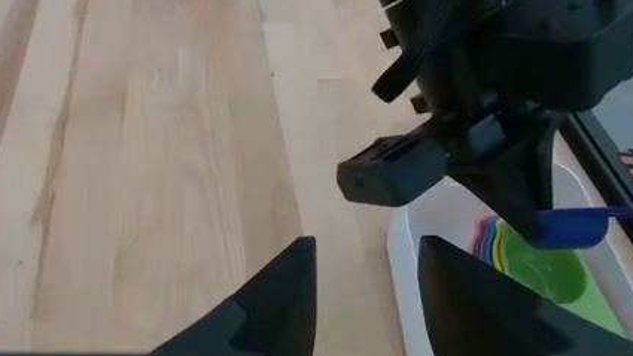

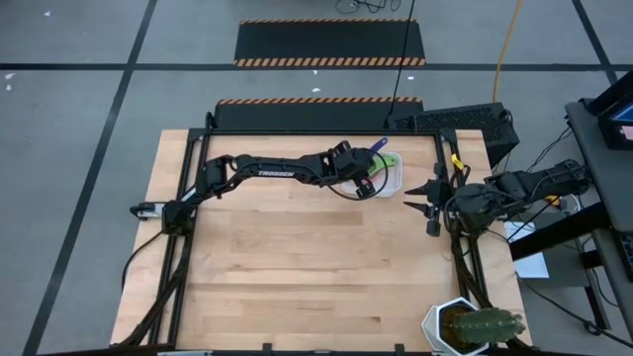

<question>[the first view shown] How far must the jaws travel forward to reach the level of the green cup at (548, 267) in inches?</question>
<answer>6.8</answer>
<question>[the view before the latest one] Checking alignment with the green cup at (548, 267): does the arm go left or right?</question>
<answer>right</answer>
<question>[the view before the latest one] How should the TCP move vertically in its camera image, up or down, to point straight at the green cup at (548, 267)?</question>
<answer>down</answer>
